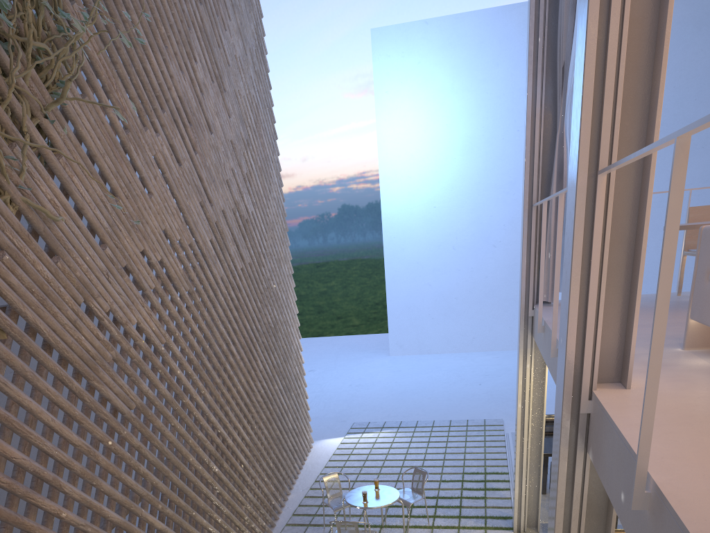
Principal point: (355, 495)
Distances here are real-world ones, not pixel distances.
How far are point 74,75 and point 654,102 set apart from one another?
174 centimetres

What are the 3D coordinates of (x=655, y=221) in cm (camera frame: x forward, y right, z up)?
(805, 424, 388)

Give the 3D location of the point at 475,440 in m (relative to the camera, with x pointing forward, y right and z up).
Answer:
(5.33, 1.12, 0.52)

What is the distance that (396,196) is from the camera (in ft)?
28.1

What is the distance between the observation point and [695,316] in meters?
1.67

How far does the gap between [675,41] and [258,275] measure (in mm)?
7137

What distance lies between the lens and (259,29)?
13.8 ft

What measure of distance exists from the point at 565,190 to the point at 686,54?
26.4ft

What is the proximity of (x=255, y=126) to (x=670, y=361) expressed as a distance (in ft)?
11.6

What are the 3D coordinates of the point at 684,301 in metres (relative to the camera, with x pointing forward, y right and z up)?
(2.72, 1.57, 0.93)

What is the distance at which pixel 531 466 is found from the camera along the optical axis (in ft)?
11.6

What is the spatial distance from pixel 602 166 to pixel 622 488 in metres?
0.71

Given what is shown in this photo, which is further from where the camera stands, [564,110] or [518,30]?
[518,30]

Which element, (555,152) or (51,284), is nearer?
(51,284)

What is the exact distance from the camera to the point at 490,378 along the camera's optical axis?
7.54m

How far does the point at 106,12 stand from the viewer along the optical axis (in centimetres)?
203

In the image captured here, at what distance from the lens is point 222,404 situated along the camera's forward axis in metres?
3.08

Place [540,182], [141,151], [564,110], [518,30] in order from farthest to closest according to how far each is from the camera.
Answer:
1. [518,30]
2. [540,182]
3. [564,110]
4. [141,151]

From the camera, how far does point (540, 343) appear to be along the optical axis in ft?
8.96

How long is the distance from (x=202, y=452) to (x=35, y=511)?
1.16m

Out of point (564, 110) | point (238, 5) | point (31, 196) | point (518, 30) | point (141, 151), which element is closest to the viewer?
point (31, 196)

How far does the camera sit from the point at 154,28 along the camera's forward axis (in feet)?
7.94

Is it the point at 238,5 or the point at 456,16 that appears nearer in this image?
the point at 238,5
